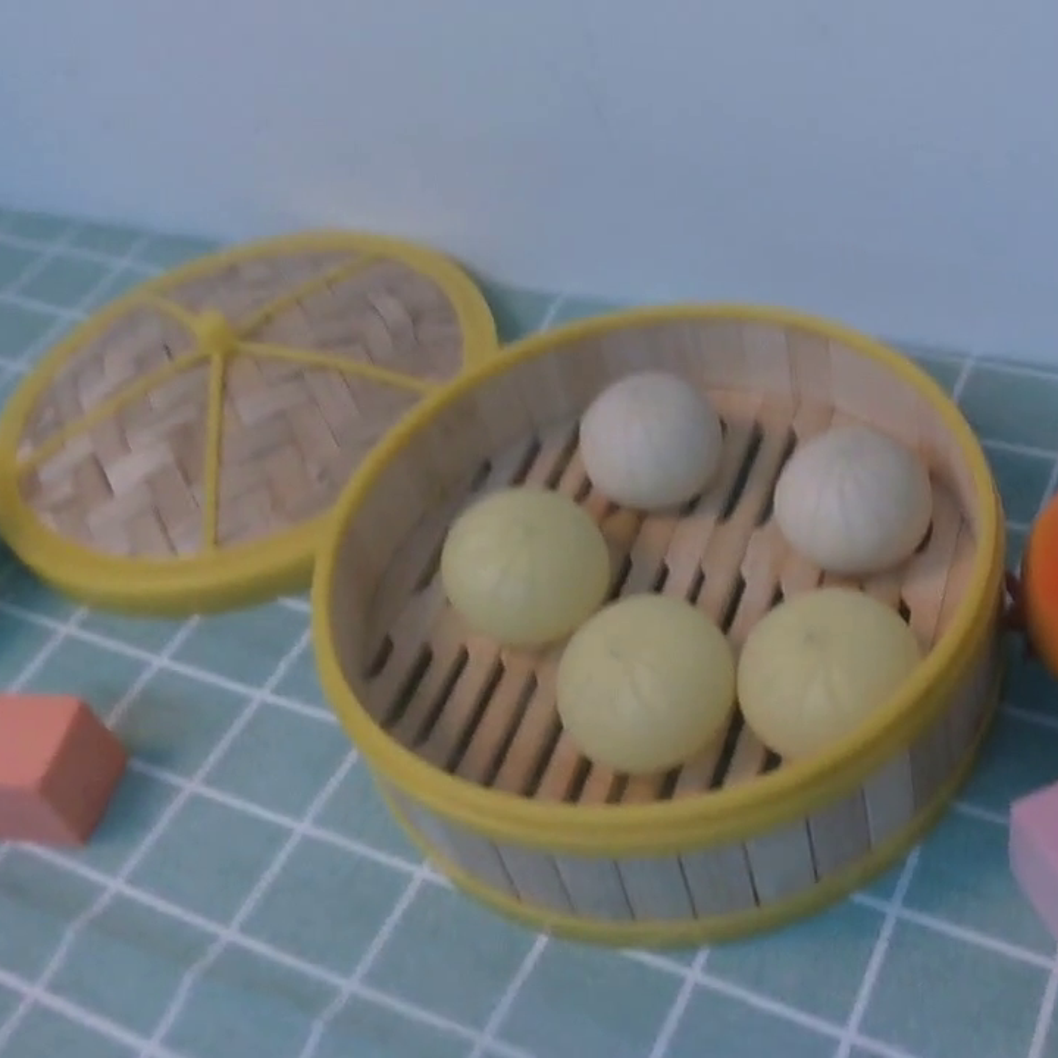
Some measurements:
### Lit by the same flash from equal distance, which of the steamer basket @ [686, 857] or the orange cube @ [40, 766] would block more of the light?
The steamer basket

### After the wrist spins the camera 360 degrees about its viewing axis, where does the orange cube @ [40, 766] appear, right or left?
Left

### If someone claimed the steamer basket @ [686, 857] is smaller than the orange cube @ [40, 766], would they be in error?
Yes

